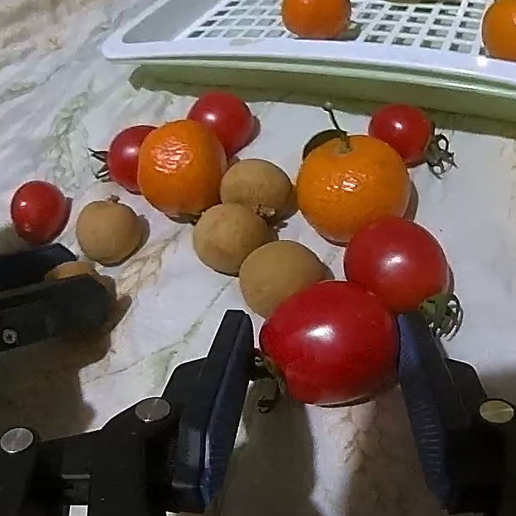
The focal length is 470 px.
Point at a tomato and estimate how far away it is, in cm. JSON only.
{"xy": [328, 342], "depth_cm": 10.6}
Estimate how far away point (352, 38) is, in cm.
24.5
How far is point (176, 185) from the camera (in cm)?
16.8
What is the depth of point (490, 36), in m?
0.191
